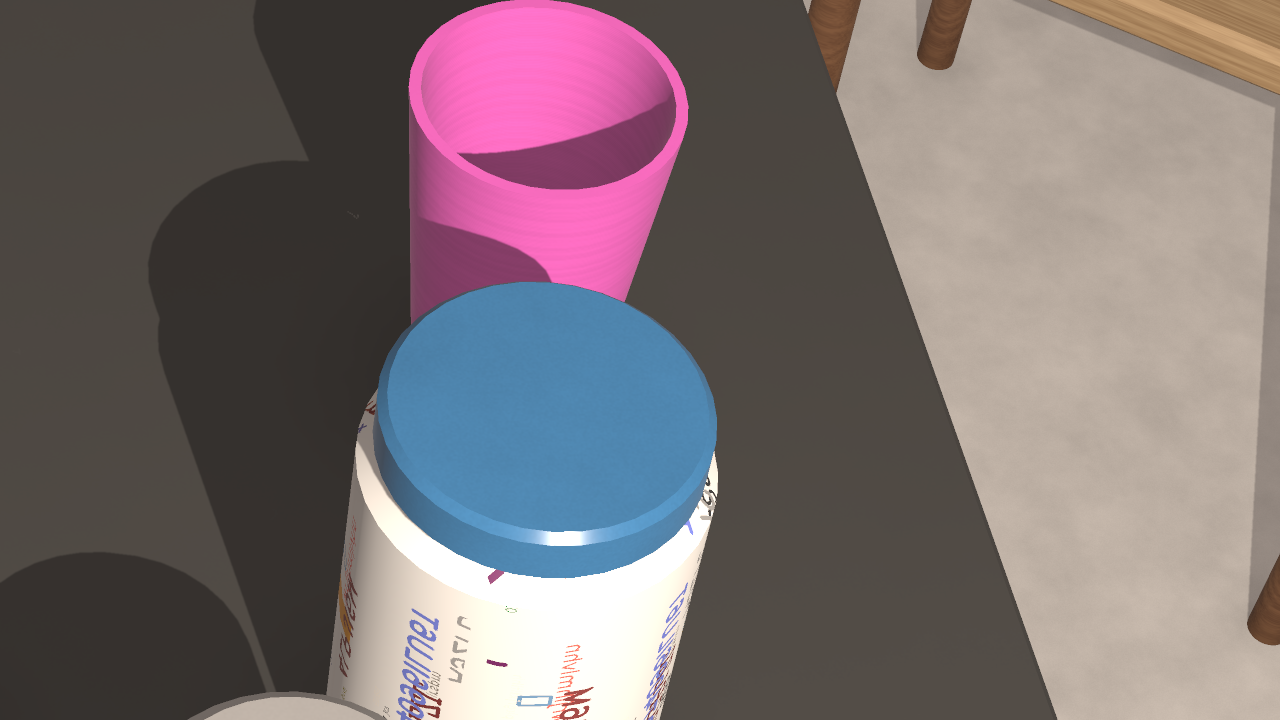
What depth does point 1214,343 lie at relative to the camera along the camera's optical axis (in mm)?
2199

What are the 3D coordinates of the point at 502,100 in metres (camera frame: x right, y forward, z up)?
(-0.035, 0.812, 0.067)

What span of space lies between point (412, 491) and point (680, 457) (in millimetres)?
56

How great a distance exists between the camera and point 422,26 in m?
0.943

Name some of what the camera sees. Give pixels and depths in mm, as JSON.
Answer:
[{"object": "cup", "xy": [537, 130], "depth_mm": 821}]

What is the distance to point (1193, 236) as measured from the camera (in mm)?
2265

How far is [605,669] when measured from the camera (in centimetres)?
67.4

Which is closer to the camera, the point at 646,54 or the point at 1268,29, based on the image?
the point at 646,54

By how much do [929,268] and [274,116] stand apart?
1333mm

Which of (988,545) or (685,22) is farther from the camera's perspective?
(685,22)

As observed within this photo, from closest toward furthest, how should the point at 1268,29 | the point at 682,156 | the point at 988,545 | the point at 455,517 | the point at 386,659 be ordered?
the point at 455,517
the point at 386,659
the point at 988,545
the point at 682,156
the point at 1268,29

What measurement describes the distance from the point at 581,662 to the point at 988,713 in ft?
0.576

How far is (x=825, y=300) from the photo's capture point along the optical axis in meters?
0.894

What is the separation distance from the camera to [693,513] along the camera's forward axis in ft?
2.190

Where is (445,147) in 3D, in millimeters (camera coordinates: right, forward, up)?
(-47, 757, 51)

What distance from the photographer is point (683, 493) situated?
2.135 feet

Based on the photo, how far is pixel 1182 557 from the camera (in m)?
2.069

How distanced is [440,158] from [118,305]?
0.140 m
